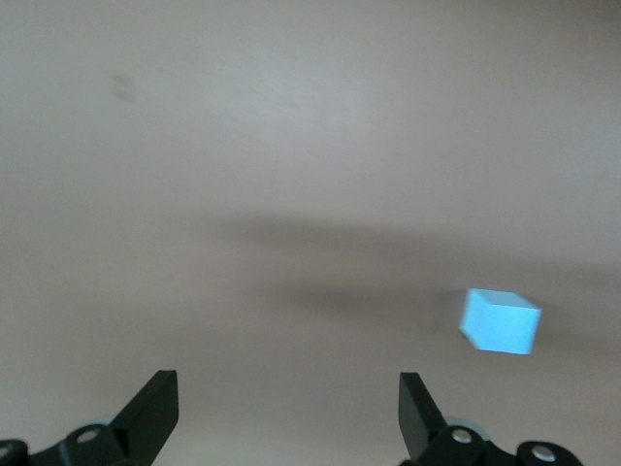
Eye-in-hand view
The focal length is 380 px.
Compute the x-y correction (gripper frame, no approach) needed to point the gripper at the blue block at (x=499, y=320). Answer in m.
0.233 right, 0.063 down
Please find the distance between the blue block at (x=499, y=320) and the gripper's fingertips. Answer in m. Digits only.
0.371
